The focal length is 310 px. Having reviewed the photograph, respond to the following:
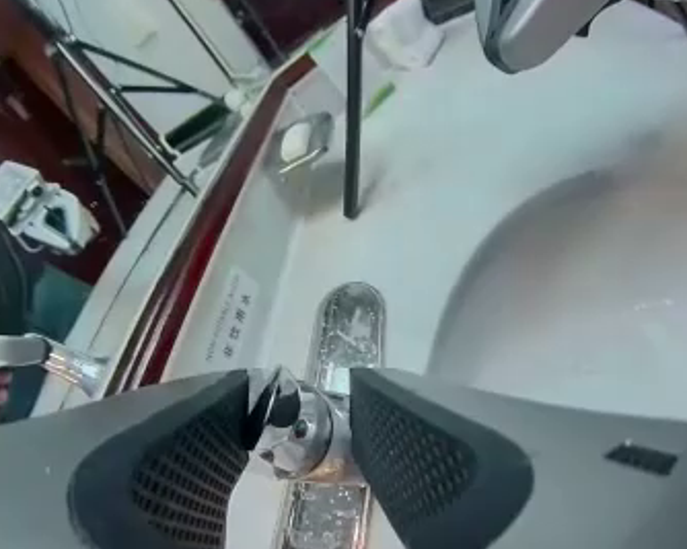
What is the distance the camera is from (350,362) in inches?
10.01

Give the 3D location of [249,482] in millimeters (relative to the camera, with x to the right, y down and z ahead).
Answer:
(-70, 173, 230)

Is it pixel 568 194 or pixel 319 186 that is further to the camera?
pixel 319 186

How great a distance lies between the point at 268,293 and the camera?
32.0cm

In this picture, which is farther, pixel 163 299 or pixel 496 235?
pixel 496 235

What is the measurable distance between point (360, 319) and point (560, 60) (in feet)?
1.458

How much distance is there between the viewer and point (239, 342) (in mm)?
273

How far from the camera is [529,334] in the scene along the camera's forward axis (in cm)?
21.7

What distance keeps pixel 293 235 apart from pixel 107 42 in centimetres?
78.6

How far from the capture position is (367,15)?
0.228 meters

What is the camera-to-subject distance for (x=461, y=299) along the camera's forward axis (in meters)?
0.251

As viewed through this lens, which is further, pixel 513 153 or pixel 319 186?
pixel 319 186

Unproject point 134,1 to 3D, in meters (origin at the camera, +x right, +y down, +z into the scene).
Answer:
(-0.498, -0.653, 0.462)

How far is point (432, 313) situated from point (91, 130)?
0.720 meters

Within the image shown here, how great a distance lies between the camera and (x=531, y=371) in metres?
0.205

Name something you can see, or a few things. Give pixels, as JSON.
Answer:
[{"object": "faucet handle", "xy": [297, 432]}]

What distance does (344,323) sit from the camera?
27.7 centimetres

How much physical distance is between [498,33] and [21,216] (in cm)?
58.9
